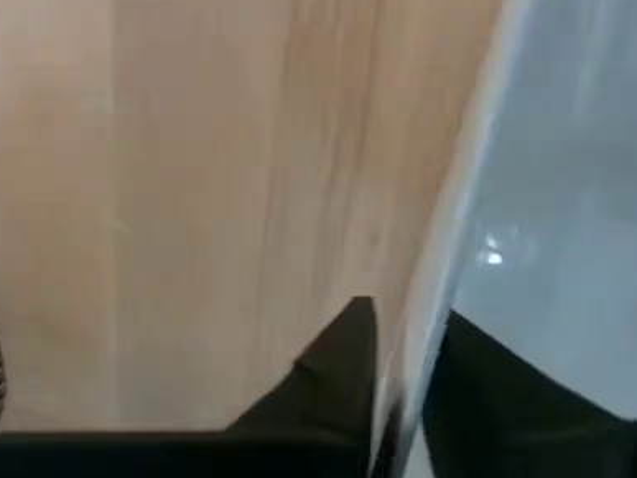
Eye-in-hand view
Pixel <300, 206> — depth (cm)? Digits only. 14.7
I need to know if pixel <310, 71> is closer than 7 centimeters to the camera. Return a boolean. False
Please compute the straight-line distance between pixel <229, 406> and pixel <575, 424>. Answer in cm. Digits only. 14.5
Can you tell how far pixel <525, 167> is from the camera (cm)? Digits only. 12.8
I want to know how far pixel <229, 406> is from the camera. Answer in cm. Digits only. 18.4
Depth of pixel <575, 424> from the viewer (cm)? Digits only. 5.7
